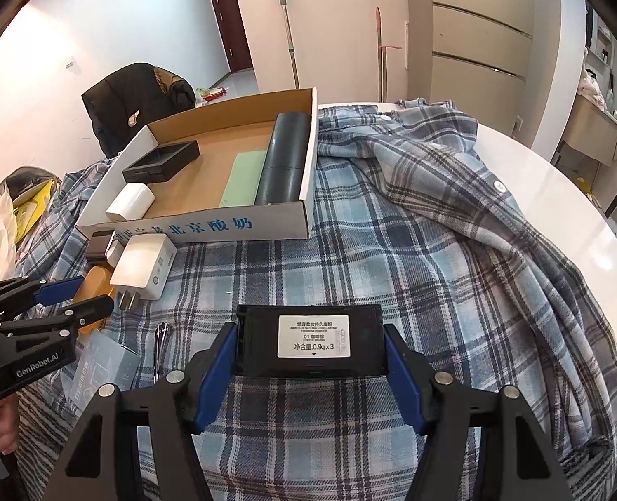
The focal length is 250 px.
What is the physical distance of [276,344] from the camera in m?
0.102

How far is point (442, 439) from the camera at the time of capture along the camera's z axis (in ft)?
0.146

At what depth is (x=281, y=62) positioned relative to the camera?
120.5cm

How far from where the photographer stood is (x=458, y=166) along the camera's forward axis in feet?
0.592

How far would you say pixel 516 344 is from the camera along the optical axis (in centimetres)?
11.1

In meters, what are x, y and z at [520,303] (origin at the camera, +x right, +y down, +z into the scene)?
(0.130, 0.030, 0.112)

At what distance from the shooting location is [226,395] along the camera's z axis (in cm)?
12.0

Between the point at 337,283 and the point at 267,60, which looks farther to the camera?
the point at 267,60

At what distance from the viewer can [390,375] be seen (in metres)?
0.090

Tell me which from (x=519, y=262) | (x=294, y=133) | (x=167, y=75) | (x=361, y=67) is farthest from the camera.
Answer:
(x=361, y=67)

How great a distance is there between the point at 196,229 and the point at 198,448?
145mm

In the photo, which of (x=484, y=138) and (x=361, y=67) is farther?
(x=361, y=67)

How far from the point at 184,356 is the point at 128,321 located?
6.3 centimetres

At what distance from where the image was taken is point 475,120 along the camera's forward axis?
0.676 ft

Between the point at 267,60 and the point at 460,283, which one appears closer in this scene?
the point at 460,283

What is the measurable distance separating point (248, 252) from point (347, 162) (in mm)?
122

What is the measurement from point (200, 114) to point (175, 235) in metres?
0.185

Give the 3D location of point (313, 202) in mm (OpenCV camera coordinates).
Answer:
(4, -36, 185)

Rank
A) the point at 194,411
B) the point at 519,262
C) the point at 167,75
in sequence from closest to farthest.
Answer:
the point at 194,411, the point at 519,262, the point at 167,75

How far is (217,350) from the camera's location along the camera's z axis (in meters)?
0.086

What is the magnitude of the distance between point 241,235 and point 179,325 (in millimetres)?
77

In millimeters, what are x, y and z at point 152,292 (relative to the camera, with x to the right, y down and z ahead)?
(-111, 29, 155)

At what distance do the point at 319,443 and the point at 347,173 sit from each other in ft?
0.664
